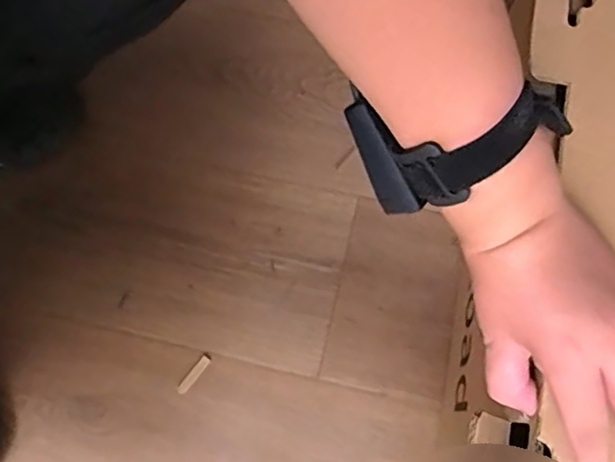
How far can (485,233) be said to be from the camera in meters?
0.305

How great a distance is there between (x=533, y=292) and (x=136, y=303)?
1.468ft

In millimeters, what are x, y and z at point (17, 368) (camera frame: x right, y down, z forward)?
(-296, 141, 621)

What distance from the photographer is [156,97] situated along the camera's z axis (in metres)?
0.704

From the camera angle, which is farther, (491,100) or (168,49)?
(168,49)

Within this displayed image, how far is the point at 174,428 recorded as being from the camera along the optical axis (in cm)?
60.2

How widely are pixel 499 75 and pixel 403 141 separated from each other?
0.181ft

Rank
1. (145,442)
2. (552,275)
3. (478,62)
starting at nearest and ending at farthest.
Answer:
(478,62) < (552,275) < (145,442)

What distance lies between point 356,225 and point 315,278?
0.238ft

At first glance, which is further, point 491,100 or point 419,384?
point 419,384

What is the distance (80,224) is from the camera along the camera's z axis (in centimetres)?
66.7

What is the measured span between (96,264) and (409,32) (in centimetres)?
50.4

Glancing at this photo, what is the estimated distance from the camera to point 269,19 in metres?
0.753

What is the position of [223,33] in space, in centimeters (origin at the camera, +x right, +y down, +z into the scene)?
(-10.2, -24.0, 73.8)

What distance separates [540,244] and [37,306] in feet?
1.743

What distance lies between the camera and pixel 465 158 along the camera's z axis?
0.920 ft

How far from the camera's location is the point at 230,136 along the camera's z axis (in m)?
0.697

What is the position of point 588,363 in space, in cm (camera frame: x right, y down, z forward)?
(13.1, 6.2, 28.4)

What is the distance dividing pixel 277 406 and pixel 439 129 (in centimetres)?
41.1

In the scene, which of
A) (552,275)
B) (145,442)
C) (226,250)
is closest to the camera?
(552,275)

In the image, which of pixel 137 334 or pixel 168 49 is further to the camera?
pixel 168 49

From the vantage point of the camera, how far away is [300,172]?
27.08 inches

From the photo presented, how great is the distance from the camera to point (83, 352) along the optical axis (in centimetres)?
62.7
